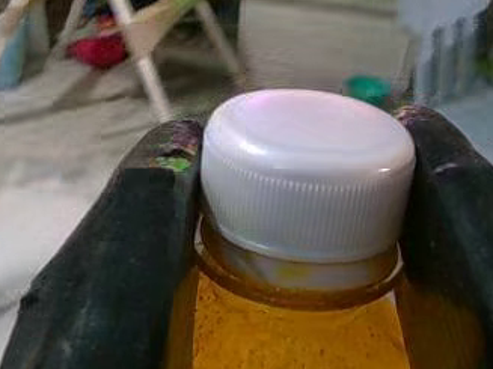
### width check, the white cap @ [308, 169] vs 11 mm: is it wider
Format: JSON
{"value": true}

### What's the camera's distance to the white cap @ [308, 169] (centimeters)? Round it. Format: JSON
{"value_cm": 7}

